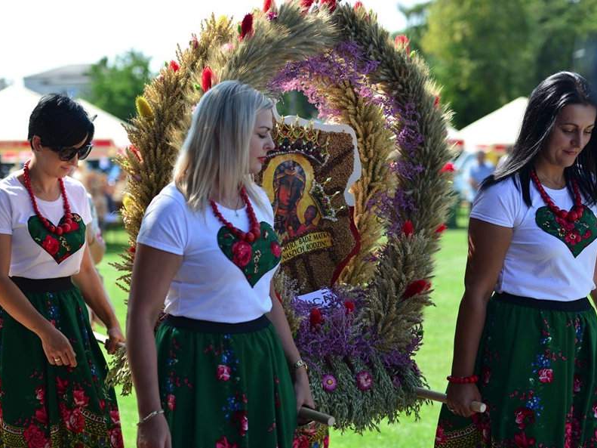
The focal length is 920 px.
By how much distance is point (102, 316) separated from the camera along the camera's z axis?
402cm

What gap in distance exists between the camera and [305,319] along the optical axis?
370 cm

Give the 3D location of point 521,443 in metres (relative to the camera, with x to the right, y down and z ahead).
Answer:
(0.81, 0.80, 3.33)

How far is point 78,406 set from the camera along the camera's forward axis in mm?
3698

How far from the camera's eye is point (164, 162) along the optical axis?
3333 millimetres

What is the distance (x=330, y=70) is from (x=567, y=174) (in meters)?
1.12

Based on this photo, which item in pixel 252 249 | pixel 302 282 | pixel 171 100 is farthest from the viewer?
pixel 302 282

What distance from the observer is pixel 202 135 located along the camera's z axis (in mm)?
2760

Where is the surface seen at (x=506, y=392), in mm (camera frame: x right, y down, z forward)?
(753, 611, 3335)

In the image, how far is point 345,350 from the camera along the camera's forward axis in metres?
3.78

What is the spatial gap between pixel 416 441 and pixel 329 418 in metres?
2.88

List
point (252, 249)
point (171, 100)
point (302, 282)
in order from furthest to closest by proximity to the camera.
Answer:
point (302, 282)
point (171, 100)
point (252, 249)

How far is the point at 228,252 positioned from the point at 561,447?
148cm

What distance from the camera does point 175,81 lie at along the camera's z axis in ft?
11.1

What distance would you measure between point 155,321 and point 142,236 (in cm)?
26

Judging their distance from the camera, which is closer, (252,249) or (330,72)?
(252,249)

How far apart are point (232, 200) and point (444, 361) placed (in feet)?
17.6

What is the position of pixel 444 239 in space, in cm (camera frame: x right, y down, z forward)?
(312, 32, 1959)

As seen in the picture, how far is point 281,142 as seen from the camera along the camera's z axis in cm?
392

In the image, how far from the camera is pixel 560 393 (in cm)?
333

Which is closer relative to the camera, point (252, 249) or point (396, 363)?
point (252, 249)

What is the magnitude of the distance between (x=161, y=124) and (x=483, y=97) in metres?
48.2
